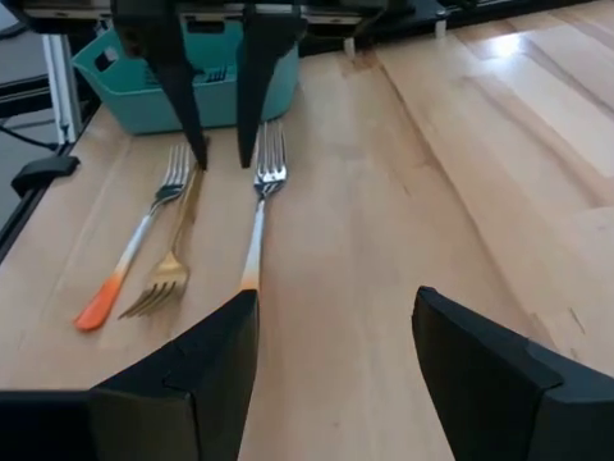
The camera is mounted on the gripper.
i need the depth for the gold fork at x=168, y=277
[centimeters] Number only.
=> 26.3
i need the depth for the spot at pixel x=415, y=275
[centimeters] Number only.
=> 23.5
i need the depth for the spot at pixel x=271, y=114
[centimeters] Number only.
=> 38.6
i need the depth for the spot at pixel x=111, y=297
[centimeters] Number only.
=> 25.7
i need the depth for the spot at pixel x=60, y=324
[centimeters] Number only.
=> 24.9
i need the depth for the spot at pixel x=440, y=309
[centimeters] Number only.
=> 9.2
